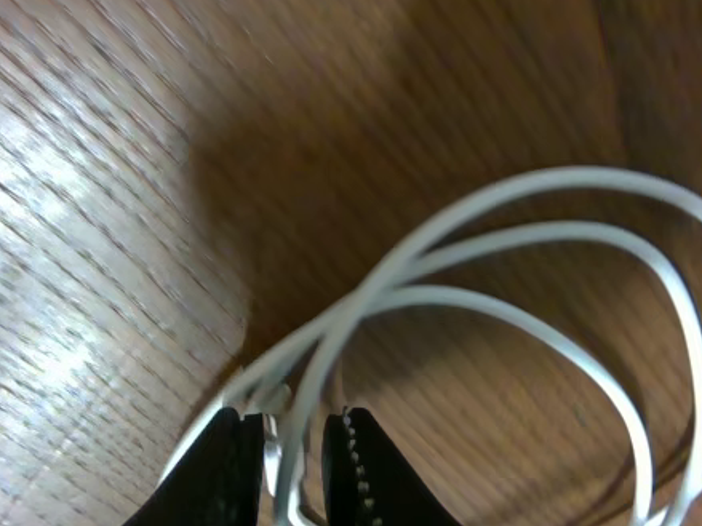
Depth-wise, the point at column 333, row 405 exceeds the point at column 85, row 7 by 38 mm.
Depth-wise, the point at column 496, row 410 exceeds the point at column 406, row 117 by 31 mm.
Relative to the camera, the point at column 307, row 344 sits at a depth of 98 mm.
